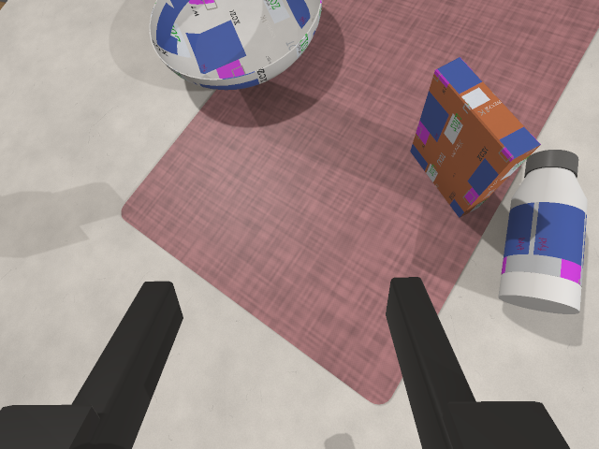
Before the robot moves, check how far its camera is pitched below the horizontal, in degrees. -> 70 degrees.
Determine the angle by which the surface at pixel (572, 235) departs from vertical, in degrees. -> 72 degrees.
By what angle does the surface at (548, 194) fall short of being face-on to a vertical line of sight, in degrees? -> 23 degrees.
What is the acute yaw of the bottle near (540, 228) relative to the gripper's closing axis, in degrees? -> 73 degrees.
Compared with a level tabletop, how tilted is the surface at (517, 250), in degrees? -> 63 degrees.
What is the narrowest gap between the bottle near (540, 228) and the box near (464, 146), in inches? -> 0.6 inches.
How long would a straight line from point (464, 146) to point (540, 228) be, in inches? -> 2.8 inches.
